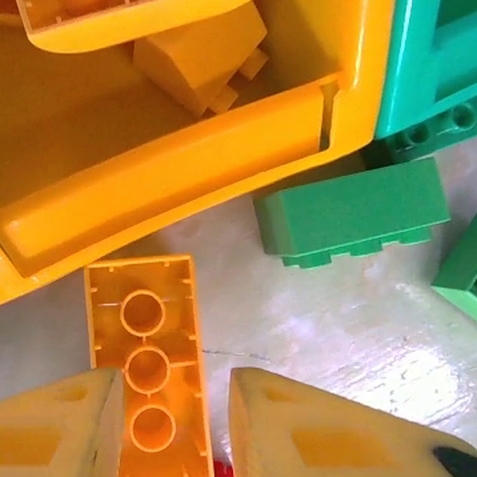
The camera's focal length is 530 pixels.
(1) If sunlight bounced off a mirror at the green brick near (365, 211) and landed on the yellow-orange plastic lego brick near (140, 300), which way in the frame would the reflected light travel, right or left?
Solution: left
(2) If the goal is to get the yellow-orange plastic lego brick near (140, 300) farther from the photo's vertical midline, should I tap its right or left side?
Solution: right
(3) Pulling the green brick near (365, 211) to centre it in the picture: is the leading edge its left or right side?
Solution: left
